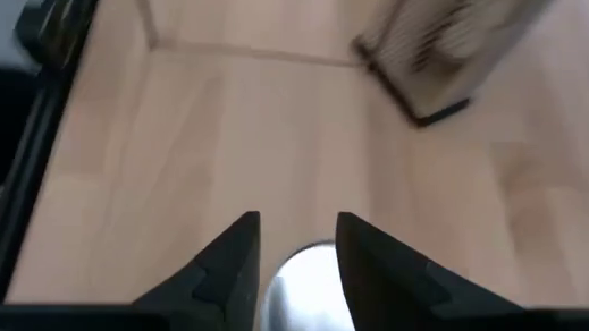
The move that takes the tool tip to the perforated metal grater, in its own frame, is 14.1 centimetres right, 7.0 centimetres up and 21.8 centimetres forward.
